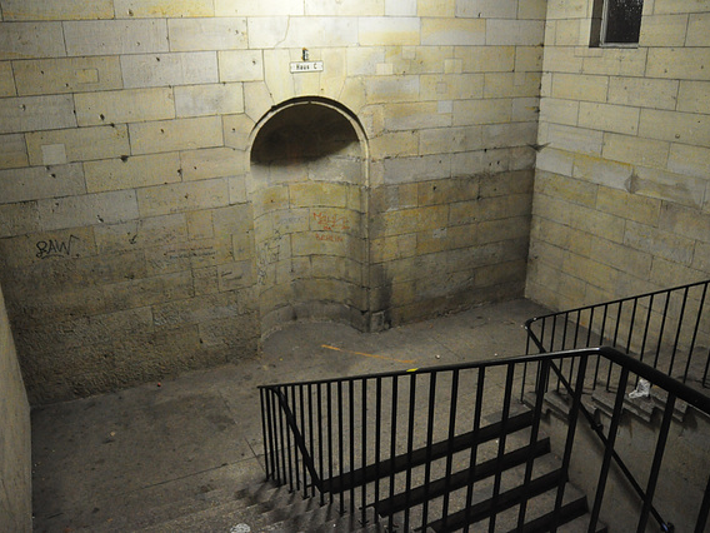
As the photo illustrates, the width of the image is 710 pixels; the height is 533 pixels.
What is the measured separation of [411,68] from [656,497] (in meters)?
5.23

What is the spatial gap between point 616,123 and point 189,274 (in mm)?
5306

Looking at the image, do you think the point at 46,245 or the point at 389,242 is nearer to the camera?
the point at 46,245

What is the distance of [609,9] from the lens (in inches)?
273

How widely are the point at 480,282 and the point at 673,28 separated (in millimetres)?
3816

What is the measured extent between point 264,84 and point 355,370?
3.43 metres

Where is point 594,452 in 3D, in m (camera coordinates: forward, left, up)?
(5.63, -2.33, -1.81)

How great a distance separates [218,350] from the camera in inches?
270

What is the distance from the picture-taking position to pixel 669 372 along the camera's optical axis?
5.35 m

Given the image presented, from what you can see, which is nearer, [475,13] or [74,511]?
[74,511]

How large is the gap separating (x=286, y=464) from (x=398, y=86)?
4425 mm

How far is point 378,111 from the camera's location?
6.87 meters

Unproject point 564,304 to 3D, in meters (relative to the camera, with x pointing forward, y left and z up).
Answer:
(8.04, -2.91, -0.53)

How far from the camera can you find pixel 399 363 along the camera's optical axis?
7034 millimetres

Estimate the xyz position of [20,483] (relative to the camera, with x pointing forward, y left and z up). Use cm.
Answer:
(430, 253, -164)

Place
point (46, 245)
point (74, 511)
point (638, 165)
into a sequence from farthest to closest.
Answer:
1. point (638, 165)
2. point (46, 245)
3. point (74, 511)

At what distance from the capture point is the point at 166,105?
5803mm

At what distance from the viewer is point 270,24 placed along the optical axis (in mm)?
6028

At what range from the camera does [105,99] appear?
554 cm

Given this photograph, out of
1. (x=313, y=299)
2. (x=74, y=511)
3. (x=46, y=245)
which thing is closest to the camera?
(x=74, y=511)

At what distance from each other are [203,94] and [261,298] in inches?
113

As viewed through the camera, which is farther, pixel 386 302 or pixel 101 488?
pixel 386 302

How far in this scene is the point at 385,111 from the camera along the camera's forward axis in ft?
22.7
